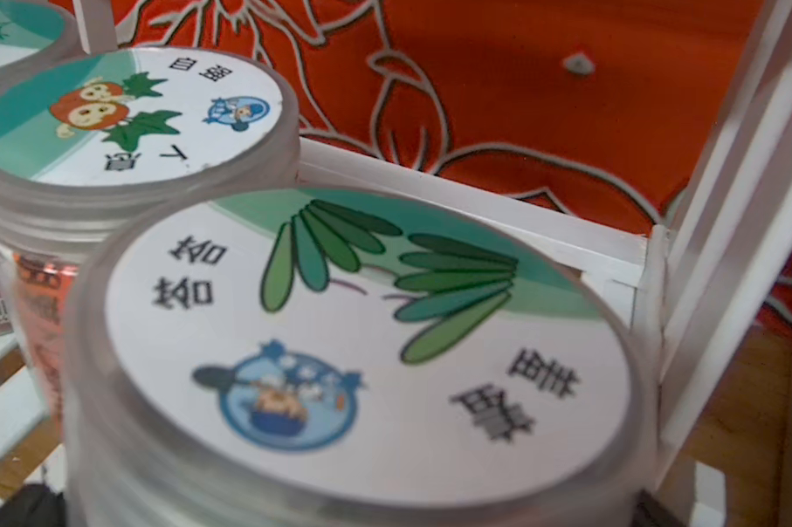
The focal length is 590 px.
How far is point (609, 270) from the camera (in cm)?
22.9
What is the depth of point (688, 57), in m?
0.37
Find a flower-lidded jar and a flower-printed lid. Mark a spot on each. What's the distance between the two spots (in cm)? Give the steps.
Flower-lidded jar: pixel (358, 400), depth ~ 6.5 cm
Flower-printed lid: pixel (347, 335), depth ~ 7.4 cm
Gap in the image plane ~ 0.5 cm
Depth gap = 7.4 - 6.5 = 0.9 cm
Straight-line distance = sqrt(gap in the image plane**2 + depth gap**2) = sqrt(0.5**2 + 0.9**2) = 1.0 cm
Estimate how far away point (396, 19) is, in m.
0.46
